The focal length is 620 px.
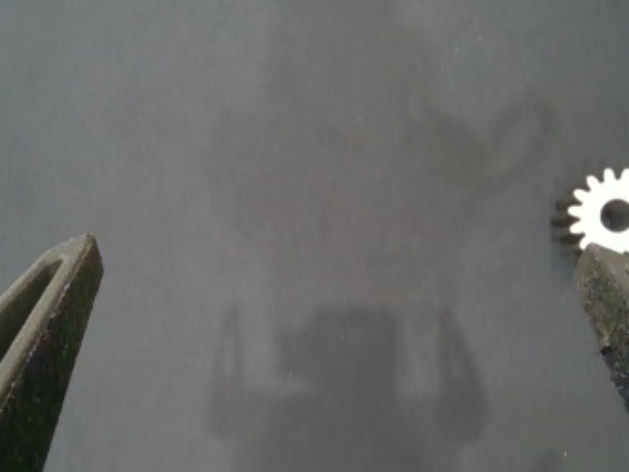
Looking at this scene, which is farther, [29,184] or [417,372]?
[29,184]

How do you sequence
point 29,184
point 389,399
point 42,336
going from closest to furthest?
point 42,336, point 389,399, point 29,184

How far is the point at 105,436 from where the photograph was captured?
12.08 inches

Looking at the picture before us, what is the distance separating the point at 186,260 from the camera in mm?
314

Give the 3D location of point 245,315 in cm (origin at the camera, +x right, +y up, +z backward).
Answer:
(-3.5, -4.1, -31.0)

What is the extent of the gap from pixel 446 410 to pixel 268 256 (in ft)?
0.381

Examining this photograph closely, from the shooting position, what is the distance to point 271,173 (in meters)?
0.317

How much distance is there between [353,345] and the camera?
12.00 inches

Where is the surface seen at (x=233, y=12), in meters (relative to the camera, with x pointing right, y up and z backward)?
(-0.042, 0.116, -0.326)

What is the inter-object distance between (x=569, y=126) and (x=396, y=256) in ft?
0.345

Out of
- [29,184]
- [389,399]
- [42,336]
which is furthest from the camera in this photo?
[29,184]

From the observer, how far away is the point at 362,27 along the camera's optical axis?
32.1 cm

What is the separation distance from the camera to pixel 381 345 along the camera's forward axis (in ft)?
0.997

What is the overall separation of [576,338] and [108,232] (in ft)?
0.787

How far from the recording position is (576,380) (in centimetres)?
29.6

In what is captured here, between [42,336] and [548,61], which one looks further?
[548,61]

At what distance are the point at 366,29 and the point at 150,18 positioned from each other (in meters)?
0.114

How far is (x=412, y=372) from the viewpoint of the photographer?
30.2 centimetres

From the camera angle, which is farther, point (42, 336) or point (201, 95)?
point (201, 95)

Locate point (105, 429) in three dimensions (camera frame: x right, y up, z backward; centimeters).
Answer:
(-10.8, -10.0, -30.7)

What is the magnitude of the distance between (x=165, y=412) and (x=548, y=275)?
0.202m

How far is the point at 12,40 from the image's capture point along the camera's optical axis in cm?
33.1

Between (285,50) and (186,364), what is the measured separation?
6.66 inches
